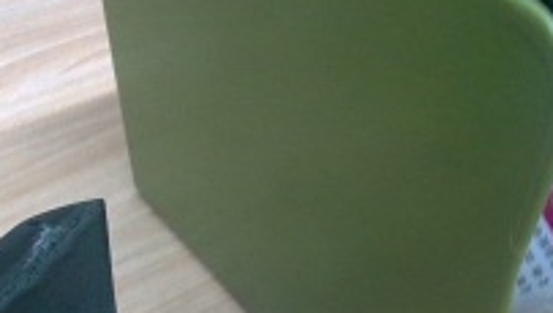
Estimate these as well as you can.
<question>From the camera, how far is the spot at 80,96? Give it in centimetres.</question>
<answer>Maybe 27.0 centimetres.</answer>
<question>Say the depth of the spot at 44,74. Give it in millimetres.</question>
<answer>It's roughly 281 millimetres from the lens.</answer>
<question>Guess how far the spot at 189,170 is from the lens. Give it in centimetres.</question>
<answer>Its depth is about 17.7 centimetres.</answer>
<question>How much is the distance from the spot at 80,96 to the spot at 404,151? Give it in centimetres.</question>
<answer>approx 20.3 centimetres</answer>
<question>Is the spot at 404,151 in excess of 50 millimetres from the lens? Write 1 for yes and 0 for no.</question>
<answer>1</answer>
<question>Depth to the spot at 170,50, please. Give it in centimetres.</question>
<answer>Depth: 15.5 centimetres.</answer>
